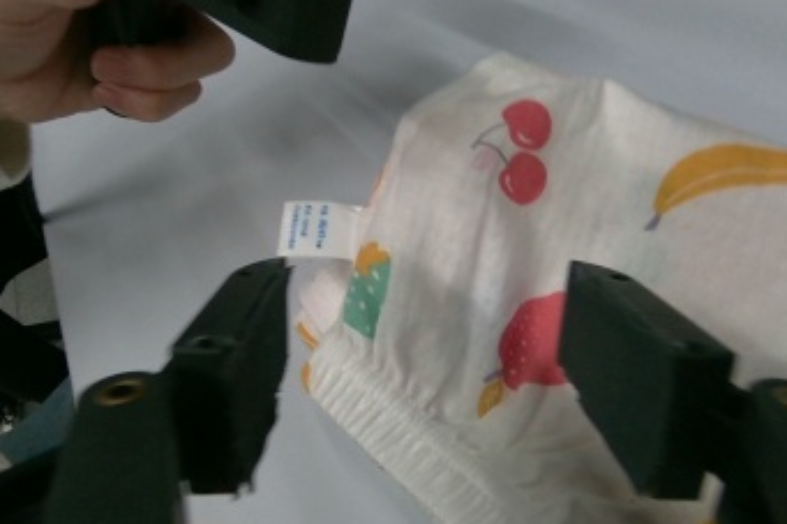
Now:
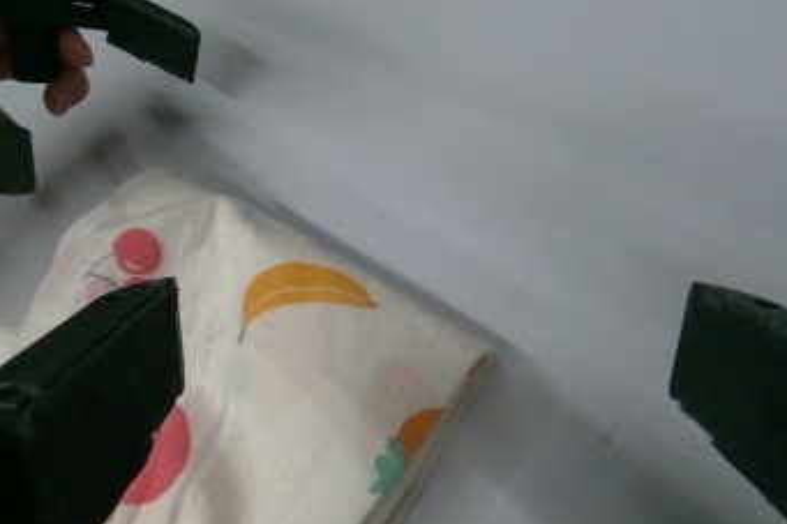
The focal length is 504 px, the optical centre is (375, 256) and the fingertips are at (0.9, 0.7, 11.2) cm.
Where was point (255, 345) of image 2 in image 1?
[684, 230]
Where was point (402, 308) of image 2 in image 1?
out of view
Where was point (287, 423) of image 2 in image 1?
[739, 315]
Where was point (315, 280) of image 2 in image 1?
[774, 161]
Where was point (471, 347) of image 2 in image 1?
out of view
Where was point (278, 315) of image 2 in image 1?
[726, 197]
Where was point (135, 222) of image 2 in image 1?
[519, 95]
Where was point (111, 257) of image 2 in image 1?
[503, 126]
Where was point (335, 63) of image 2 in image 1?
out of view
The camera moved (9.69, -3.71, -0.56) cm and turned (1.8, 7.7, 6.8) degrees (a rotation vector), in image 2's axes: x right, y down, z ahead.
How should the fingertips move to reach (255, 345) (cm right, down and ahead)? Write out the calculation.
Same point in image 1: (684, 230)
Lens distortion: small
Corrected for the turn = (684, 230) rotated by (-1.8, -7.7, -6.8) degrees = (593, 217)
Parallax in x = 593 - 255 = 338 px
Pixels from centre = 593 - 375 = 218 px
Depth = (focal length * move right - pixels from centre * move ahead) / parallax = (504 * 9.69 - 218 * (-0.56)) / 338 = (4883.76 - (-122.08)) / 338 = 5005.84 / 338 = 14.8 cm
Right of the camera = (x - centre x) * depth / focal length = (255 - 375) * 14.8 / 504 = -3.5 cm
Down from the camera = (y - centre y) * depth / focal length = (345 - 256) * 14.8 / 504 = 2.6 cm
From the fingertips = (right, down, depth) - fingertips = (-3.5, 2.6, 14.8) - (0.9, 0.7, 11.2) = (-4.4, 1.9, 3.6) cm
Between the fingers? no
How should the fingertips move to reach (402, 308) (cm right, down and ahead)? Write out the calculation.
Same point in image 1: out of view, so can't triangulate
Depth ≈ 13.4 cm
Right of the camera = (x - centre x) * depth / focal length = (402 - 375) * 13.4 / 504 = 0.7 cm
Down from the camera = (y - centre y) * depth / focal length = (308 - 256) * 13.4 / 504 = 1.4 cm
From the fingertips = (right, down, depth) - fingertips = (0.7, 1.4, 13.4) - (0.9, 0.7, 11.2) = (-0.2, 0.7, 2.2) cm
Between the fingers? no
